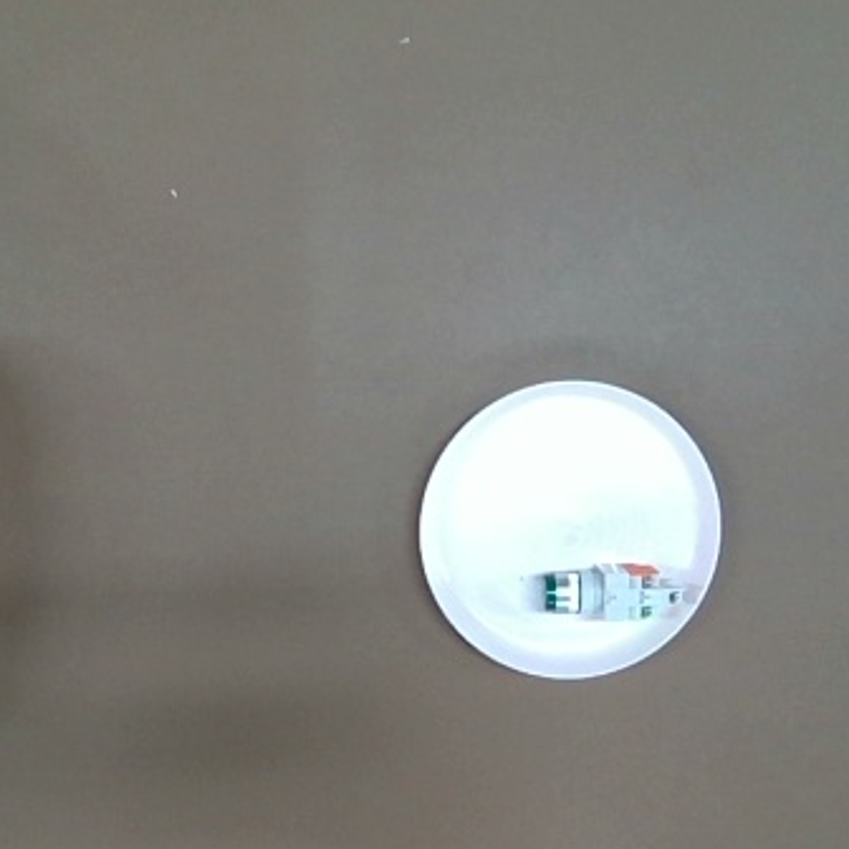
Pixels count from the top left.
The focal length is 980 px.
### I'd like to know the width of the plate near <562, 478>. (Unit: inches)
roughly 7.2 in

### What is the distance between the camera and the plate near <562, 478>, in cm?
roughly 60.8 cm

